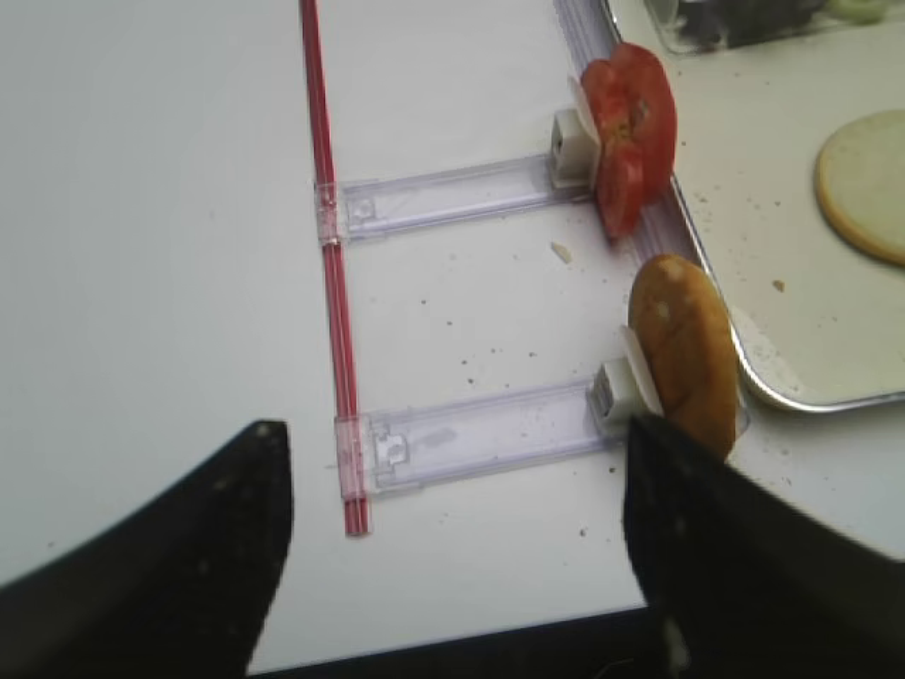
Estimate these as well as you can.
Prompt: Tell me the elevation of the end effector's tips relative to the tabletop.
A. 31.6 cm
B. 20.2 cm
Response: B

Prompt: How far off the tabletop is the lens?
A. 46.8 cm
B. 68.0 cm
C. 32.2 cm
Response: C

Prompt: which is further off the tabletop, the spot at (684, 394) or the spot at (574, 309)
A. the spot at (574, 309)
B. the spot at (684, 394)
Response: B

